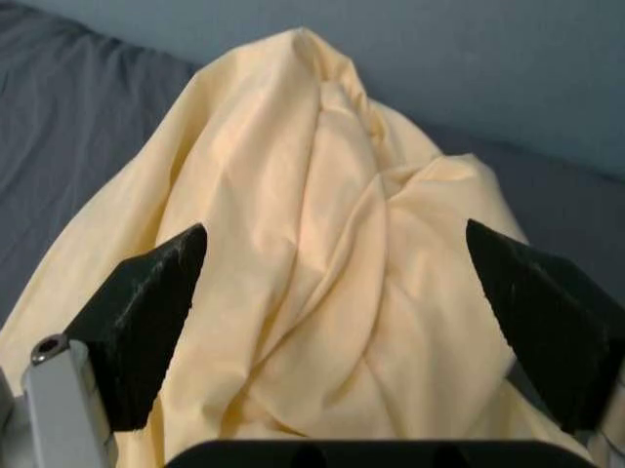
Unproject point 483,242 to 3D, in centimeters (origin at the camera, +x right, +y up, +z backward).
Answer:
(6.0, -0.2, -10.8)

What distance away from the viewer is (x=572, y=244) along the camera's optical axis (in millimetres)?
287

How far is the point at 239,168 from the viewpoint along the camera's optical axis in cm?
24.9

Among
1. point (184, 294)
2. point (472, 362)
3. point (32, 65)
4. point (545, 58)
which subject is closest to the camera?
point (184, 294)

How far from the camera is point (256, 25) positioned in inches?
15.84

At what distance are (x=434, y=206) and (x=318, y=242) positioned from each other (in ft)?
0.278

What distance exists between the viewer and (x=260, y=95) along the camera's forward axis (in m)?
0.271

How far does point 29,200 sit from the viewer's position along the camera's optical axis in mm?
364

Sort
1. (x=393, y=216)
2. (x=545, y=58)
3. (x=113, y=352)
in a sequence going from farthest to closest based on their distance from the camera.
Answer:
(x=545, y=58), (x=393, y=216), (x=113, y=352)

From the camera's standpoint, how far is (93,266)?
0.796 feet

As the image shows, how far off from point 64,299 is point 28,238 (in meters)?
0.170

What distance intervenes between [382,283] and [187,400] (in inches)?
5.04

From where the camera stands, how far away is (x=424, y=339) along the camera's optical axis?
0.627 feet

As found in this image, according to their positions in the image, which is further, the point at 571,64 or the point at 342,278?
the point at 571,64

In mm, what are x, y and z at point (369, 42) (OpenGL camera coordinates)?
(66, 159, -351)

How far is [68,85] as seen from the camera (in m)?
0.458

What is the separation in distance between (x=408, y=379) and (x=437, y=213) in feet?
0.297

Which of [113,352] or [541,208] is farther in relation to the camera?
[541,208]

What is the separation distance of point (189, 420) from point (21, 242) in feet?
1.013

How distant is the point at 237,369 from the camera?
0.598ft

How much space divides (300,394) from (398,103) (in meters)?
0.292

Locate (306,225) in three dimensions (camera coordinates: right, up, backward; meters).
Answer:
(-0.003, 0.005, -0.229)

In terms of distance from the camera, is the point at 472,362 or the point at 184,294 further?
the point at 472,362
